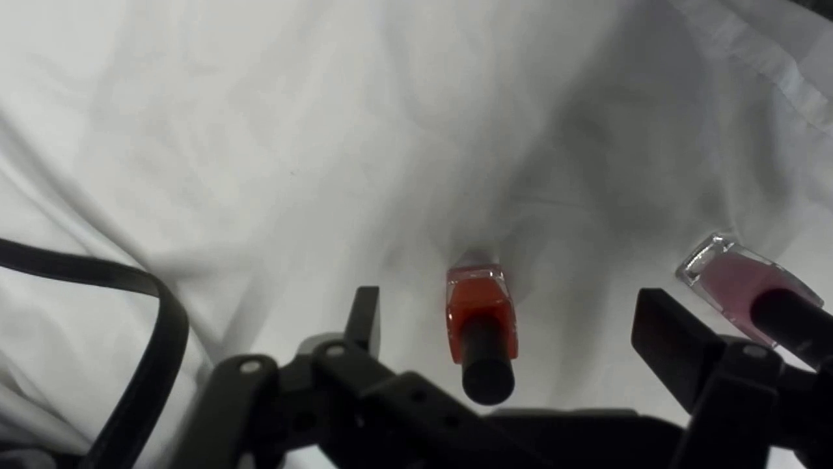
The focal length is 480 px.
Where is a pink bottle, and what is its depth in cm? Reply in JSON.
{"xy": [742, 287], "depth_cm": 18.3}
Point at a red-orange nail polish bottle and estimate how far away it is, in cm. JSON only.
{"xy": [481, 297], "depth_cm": 19.5}
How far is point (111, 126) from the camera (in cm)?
22.1
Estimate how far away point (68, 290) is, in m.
0.243
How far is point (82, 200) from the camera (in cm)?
23.1
